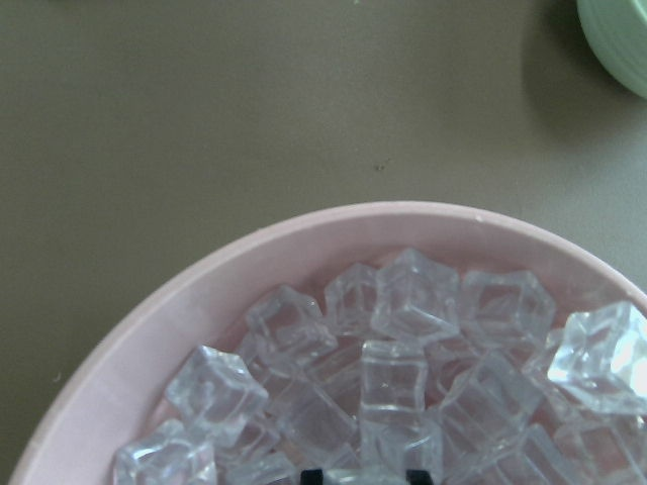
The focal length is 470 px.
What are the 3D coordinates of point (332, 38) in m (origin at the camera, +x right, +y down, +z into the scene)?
(0.004, -0.104, 0.239)

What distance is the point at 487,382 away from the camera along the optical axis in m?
0.155

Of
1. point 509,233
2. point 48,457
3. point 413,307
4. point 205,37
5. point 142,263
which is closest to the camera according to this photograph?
point 48,457

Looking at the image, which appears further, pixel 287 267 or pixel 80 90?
pixel 80 90

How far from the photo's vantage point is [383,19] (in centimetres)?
24.6

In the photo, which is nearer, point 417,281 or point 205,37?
point 417,281

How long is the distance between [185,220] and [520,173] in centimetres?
17.0

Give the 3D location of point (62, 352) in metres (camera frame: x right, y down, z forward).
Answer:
(-0.111, 0.047, 0.198)

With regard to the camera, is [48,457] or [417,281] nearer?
[48,457]

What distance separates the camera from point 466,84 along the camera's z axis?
24.7 centimetres

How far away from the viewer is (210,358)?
5.91 inches

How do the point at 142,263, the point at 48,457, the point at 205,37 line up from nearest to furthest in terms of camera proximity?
1. the point at 48,457
2. the point at 142,263
3. the point at 205,37

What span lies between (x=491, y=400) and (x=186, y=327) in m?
0.101

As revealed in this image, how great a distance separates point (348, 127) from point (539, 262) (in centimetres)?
12.6

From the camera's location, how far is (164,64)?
0.736ft

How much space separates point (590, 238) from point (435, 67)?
12.1cm

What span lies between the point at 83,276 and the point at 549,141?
23.9 centimetres

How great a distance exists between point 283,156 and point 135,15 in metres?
0.099

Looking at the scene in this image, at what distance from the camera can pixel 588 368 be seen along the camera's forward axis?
0.469 ft

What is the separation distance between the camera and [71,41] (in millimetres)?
219

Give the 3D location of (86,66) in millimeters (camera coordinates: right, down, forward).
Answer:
(-112, -82, 218)

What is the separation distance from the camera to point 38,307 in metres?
0.199

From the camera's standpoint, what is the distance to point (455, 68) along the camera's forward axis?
24.7 cm
